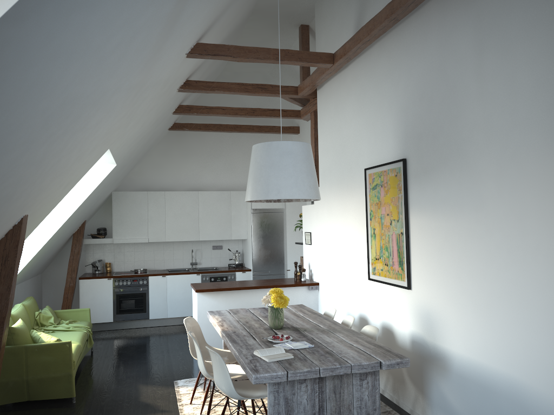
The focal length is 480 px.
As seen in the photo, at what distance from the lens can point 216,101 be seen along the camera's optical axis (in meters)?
9.41

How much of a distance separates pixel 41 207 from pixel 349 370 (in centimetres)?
311

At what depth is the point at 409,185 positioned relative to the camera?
431 cm

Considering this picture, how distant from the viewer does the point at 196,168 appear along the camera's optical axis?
9.26 metres

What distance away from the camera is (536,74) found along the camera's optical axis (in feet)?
9.49

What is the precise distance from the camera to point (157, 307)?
27.1ft

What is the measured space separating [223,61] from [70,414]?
597 centimetres

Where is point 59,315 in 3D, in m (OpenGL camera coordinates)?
(-3.01, -1.50, -6.65)

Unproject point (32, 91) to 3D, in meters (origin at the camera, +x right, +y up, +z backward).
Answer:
(-1.18, 0.56, -2.31)

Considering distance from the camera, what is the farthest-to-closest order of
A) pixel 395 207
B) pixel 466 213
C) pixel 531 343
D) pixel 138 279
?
pixel 138 279
pixel 395 207
pixel 466 213
pixel 531 343

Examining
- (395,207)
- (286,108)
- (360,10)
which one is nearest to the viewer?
(395,207)

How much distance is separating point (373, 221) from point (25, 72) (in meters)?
3.59

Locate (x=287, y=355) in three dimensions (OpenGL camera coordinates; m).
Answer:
(0.07, -1.05, -3.41)

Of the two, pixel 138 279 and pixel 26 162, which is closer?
pixel 26 162

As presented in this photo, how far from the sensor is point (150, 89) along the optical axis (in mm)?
4703

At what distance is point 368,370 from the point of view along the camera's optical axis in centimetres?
328

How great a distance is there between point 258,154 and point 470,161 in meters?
1.74

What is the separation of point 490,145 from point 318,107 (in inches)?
136

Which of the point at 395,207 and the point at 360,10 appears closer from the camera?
the point at 395,207

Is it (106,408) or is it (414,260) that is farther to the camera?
(106,408)

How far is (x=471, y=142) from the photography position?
137 inches

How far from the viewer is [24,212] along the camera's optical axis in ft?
13.0

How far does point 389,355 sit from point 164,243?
634 centimetres
